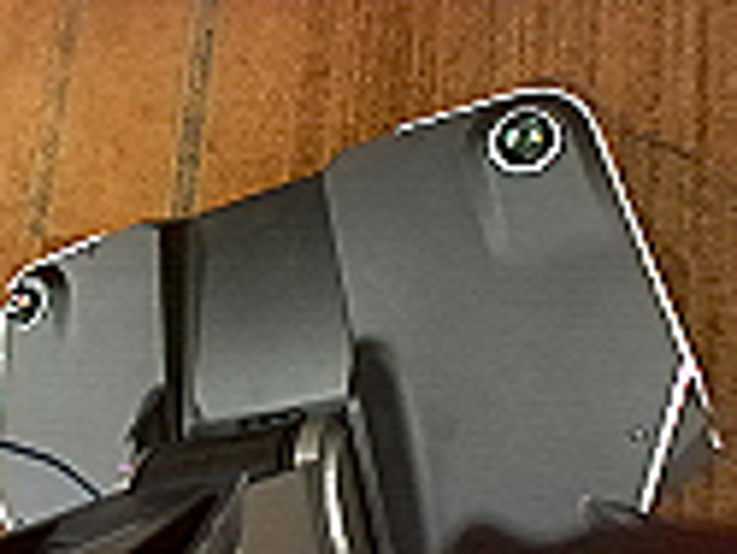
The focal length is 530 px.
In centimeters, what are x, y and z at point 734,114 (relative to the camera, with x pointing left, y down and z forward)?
(-40.8, -18.3, 62.8)

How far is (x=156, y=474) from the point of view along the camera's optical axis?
368 mm

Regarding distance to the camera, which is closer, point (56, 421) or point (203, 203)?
point (56, 421)

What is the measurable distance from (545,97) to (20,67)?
1.046 m

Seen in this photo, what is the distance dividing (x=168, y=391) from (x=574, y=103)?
1.417 feet

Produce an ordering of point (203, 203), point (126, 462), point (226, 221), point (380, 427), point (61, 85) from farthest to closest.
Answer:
1. point (61, 85)
2. point (203, 203)
3. point (226, 221)
4. point (126, 462)
5. point (380, 427)

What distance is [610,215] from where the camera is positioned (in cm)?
41.1

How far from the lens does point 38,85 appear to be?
0.958 meters

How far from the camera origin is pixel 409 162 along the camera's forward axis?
465mm

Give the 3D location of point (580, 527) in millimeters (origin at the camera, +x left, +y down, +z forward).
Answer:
(-138, 164, 359)

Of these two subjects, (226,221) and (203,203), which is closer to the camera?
(226,221)

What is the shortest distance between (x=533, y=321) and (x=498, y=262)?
53mm

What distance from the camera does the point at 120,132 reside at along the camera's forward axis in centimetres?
90.8

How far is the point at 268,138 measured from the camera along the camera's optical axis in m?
0.814

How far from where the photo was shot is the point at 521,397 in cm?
39.5

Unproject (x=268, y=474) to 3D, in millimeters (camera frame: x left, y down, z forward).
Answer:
(63, 125, 332)

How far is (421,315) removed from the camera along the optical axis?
16.90 inches

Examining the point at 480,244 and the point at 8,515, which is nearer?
the point at 480,244

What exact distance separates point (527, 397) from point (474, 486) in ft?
0.242

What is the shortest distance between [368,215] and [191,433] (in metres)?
0.266

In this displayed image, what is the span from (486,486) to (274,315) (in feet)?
0.785

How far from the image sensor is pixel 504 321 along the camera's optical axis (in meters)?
0.412

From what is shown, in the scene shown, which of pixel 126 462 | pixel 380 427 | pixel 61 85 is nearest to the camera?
pixel 380 427
